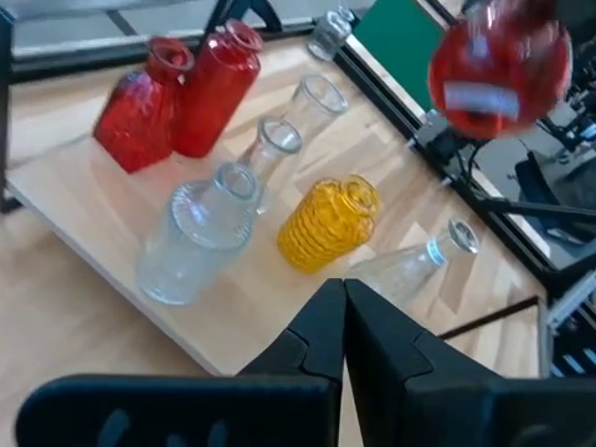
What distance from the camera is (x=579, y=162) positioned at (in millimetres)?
2449

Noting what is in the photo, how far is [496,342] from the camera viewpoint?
0.61 metres

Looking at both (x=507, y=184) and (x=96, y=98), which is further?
(x=507, y=184)

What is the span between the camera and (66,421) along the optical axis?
0.117 feet

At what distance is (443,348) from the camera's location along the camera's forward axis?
66 millimetres

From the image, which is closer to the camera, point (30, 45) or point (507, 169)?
point (30, 45)

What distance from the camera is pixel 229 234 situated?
26.2 centimetres

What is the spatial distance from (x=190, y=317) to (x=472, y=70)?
26.0cm

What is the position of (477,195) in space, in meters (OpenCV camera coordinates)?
(0.368, -0.057, 0.812)

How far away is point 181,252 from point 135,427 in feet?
0.78

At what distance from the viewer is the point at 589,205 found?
2.27 m

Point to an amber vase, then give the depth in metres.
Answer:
(329,224), 0.356 metres

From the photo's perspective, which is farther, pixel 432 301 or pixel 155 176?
pixel 432 301

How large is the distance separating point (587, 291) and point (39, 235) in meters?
0.87

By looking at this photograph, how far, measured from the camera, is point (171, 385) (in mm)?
34

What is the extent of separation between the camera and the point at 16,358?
0.28 meters

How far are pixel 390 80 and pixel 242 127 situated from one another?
533 mm

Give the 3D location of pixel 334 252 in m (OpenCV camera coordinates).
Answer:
(0.034, 0.027, 0.375)
